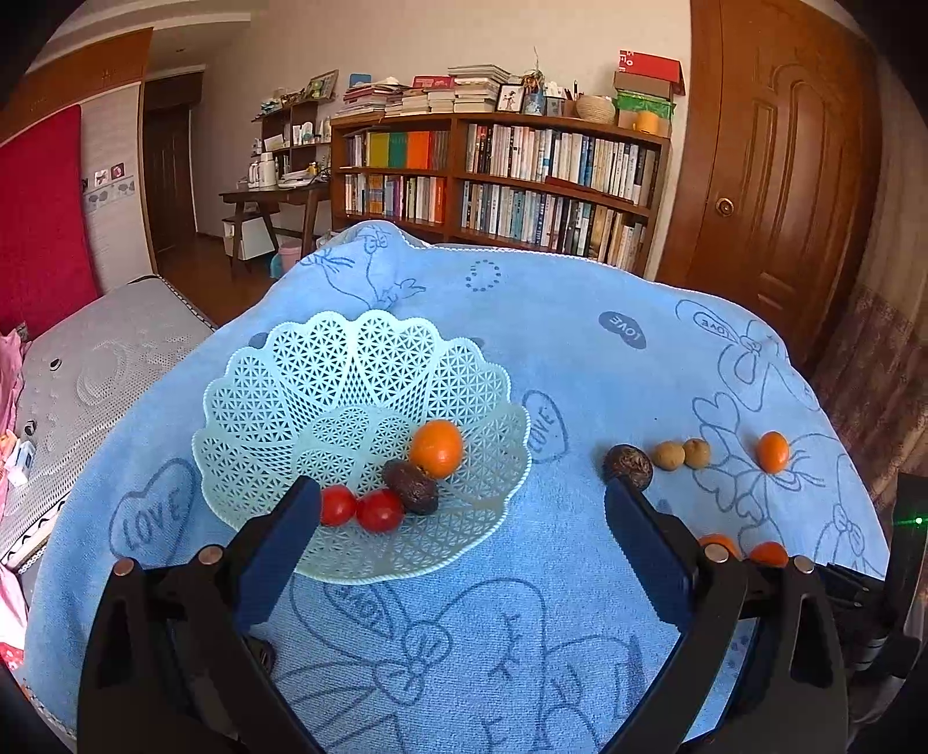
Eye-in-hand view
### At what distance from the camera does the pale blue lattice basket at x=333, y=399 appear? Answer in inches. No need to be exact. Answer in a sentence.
The camera is separated from the pale blue lattice basket at x=333, y=399 by 11 inches.

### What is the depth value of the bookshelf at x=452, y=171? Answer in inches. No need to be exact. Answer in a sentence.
Looking through the camera, the bookshelf at x=452, y=171 is about 51 inches away.

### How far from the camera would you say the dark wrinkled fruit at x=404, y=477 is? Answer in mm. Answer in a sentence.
The dark wrinkled fruit at x=404, y=477 lies at roughly 201 millimeters from the camera.

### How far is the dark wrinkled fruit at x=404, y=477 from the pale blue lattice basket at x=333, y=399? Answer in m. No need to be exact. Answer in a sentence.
The estimated distance from the pale blue lattice basket at x=333, y=399 to the dark wrinkled fruit at x=404, y=477 is 0.11 meters.

